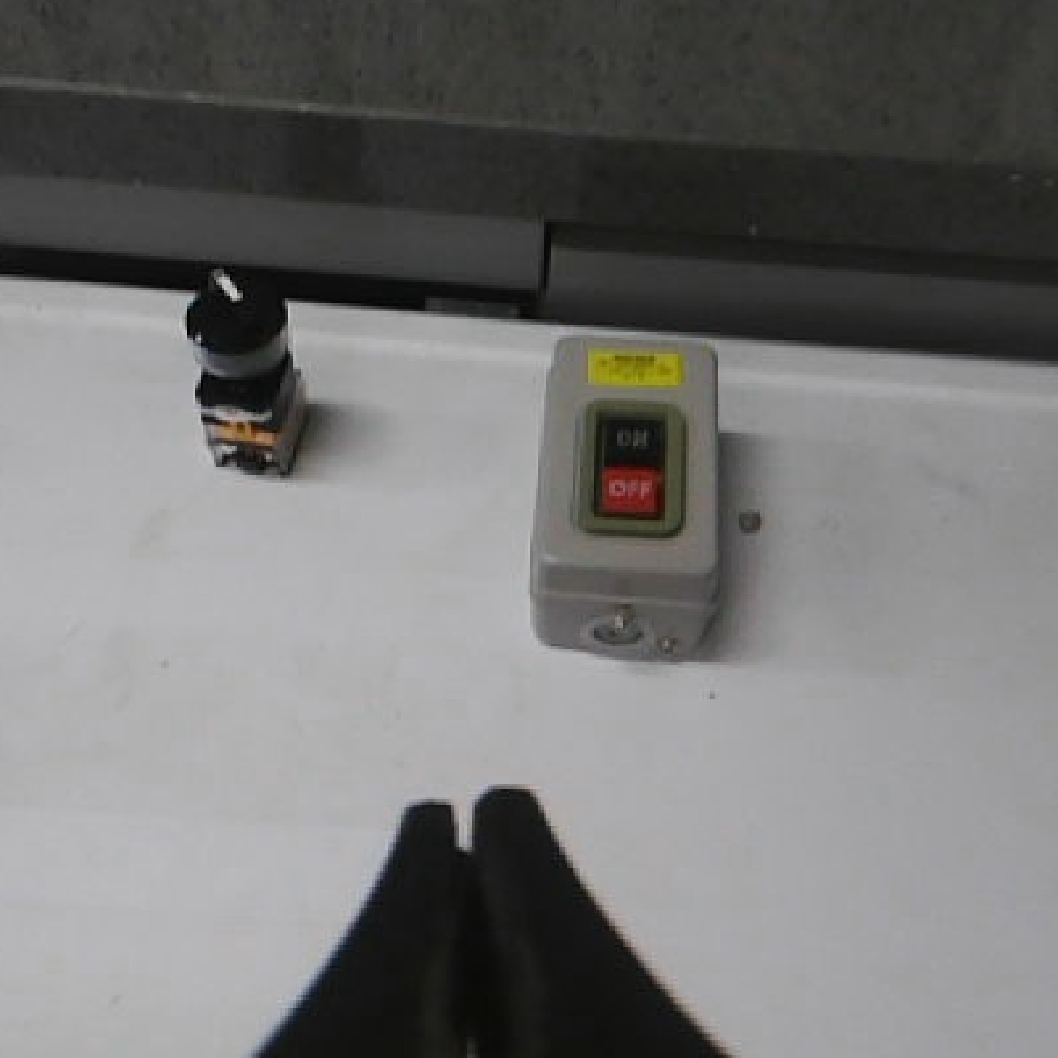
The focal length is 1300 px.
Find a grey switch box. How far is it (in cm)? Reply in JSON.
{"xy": [629, 465], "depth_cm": 41.4}
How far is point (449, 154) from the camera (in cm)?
46.2
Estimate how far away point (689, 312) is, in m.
0.52
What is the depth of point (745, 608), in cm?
44.4
